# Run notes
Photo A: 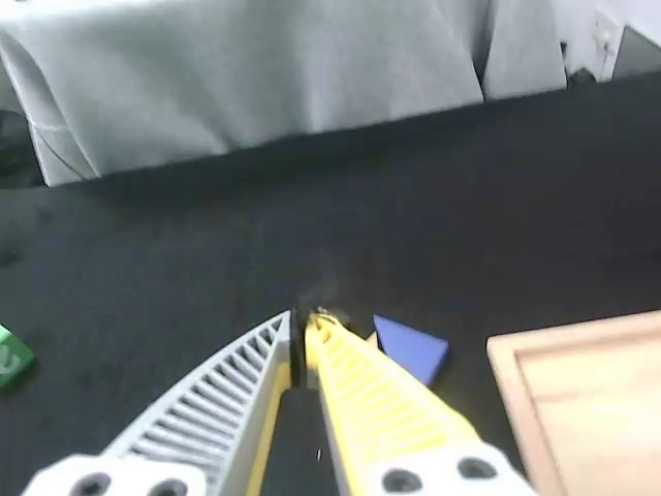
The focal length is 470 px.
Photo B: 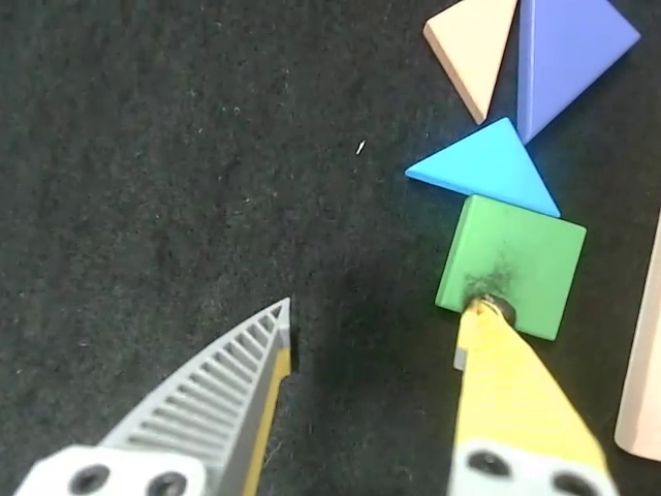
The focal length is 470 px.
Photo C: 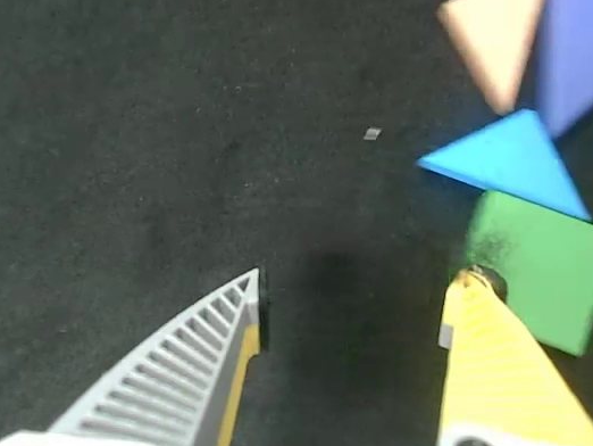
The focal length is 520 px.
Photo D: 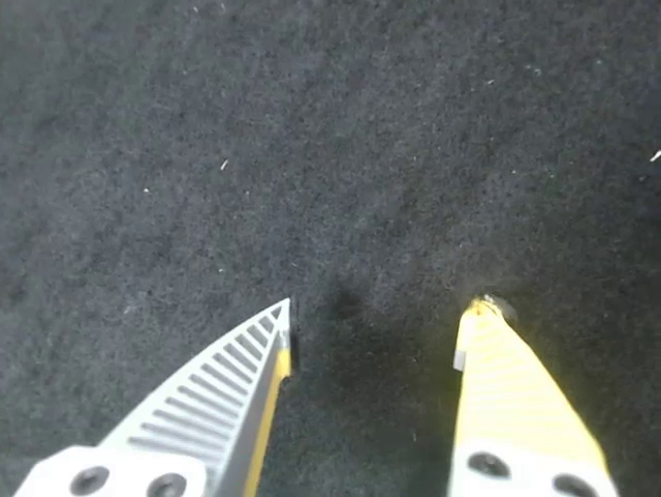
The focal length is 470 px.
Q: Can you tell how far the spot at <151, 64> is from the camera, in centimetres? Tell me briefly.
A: Roughly 13.7 cm.
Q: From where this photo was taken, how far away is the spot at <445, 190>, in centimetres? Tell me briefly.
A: That's 13.3 cm.
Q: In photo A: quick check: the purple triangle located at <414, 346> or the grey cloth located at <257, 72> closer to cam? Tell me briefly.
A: The purple triangle sits closer.
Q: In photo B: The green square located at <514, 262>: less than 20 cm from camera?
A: yes
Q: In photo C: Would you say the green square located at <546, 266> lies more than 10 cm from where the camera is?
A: yes
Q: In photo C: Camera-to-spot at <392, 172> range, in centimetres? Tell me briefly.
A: Looks like 14.7 cm.
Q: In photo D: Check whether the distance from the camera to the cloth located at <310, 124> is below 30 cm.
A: yes
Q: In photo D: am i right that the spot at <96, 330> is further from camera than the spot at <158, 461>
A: yes
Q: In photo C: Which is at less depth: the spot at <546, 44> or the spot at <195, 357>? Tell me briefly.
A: Pretty sure it's the spot at <195, 357>.
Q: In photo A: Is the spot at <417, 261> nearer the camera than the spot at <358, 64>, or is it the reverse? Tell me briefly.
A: The spot at <417, 261> is closest.
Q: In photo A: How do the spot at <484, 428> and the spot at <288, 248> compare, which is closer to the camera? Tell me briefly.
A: The spot at <484, 428> is closest.
